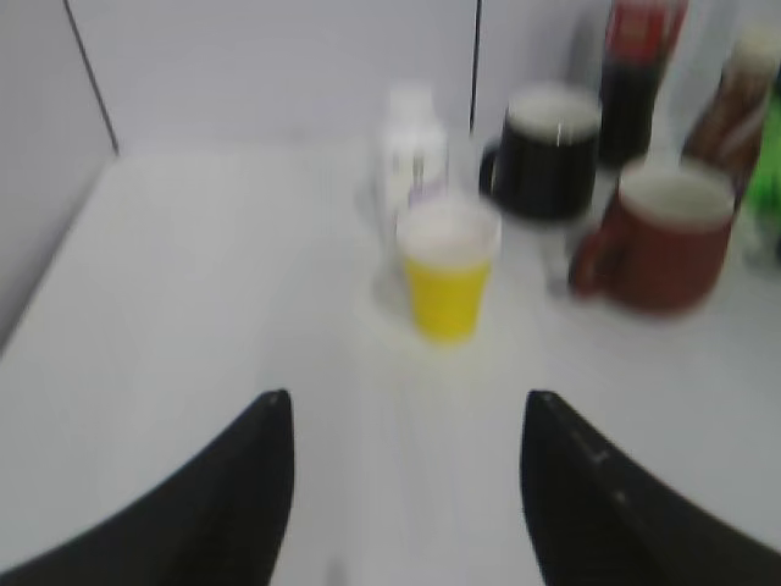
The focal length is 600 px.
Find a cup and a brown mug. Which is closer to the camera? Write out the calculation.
Cup: at (538, 173), depth: about 51.4 cm
Brown mug: at (654, 256), depth: about 42.3 cm
Comparison: 42.3 < 51.4
Answer: brown mug
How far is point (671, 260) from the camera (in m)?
0.421
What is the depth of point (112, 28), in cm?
58.3
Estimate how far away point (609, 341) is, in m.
0.436
